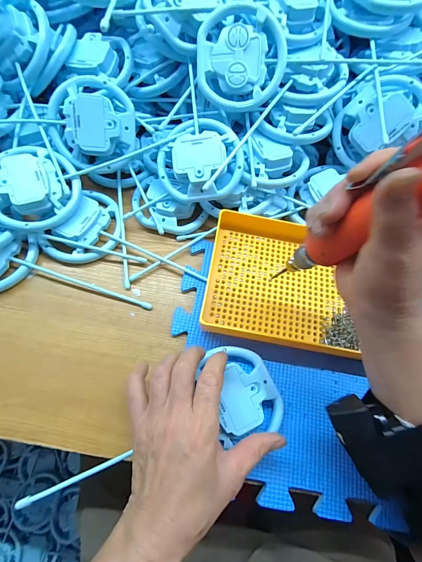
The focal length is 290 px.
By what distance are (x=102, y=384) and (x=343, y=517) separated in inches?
10.45

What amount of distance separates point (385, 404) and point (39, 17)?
1.815ft

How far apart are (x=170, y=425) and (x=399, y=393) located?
17.6 cm

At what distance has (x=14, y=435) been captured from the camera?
283 millimetres

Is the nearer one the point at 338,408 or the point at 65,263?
the point at 338,408

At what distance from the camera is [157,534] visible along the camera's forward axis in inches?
7.65

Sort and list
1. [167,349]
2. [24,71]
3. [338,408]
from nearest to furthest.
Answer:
[338,408] → [167,349] → [24,71]

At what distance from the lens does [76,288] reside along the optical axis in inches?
13.62

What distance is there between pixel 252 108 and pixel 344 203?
9.02 inches

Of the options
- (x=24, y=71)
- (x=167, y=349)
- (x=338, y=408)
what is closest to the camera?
(x=338, y=408)

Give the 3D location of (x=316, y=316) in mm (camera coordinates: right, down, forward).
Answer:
(123, 42, 336)

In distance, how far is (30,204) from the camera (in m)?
0.324

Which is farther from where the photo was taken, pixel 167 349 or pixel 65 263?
pixel 65 263

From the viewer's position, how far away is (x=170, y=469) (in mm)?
209

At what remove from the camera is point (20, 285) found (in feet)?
1.129

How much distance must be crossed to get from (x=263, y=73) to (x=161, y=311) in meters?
0.305

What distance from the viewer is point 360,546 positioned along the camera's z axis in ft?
1.136

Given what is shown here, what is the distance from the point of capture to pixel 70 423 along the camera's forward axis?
0.953ft

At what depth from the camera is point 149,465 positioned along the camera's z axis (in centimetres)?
21.6

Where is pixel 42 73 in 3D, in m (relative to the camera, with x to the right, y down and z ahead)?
(-0.214, -0.264, 0.364)

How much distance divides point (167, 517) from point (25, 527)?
0.742m

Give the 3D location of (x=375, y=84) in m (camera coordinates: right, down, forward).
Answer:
(0.193, -0.231, 0.337)

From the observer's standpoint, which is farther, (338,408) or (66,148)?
(66,148)
